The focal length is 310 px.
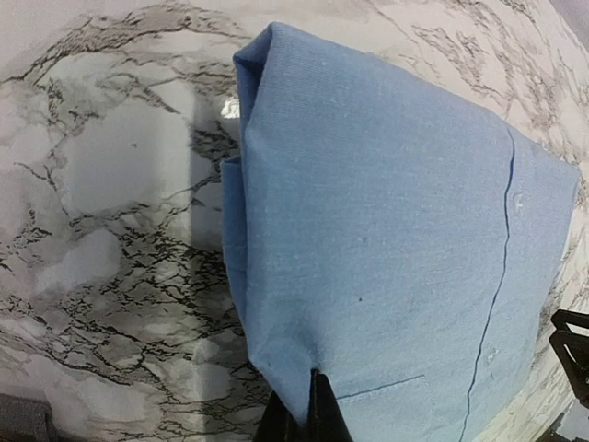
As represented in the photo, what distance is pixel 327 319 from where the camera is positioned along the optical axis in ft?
0.394

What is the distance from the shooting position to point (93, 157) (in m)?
0.093

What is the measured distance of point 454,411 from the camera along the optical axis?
0.657 feet

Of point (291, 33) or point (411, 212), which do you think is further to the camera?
point (411, 212)

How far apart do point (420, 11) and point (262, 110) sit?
0.130 m

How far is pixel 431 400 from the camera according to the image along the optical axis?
0.586 ft

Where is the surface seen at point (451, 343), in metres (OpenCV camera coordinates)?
(0.095, 0.073, 0.171)

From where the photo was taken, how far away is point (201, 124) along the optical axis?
108mm

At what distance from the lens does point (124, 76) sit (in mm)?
93

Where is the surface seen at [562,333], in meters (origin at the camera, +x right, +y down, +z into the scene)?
(0.241, 0.098, 0.203)

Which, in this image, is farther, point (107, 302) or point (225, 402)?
point (225, 402)

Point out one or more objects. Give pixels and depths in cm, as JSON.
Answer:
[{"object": "blue cloth", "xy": [386, 230], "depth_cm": 12.8}]

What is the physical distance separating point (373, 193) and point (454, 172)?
0.180 feet

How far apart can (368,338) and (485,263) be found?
0.098 m

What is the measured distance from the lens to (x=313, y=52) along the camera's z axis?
94mm

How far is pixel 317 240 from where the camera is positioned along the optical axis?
0.369 feet
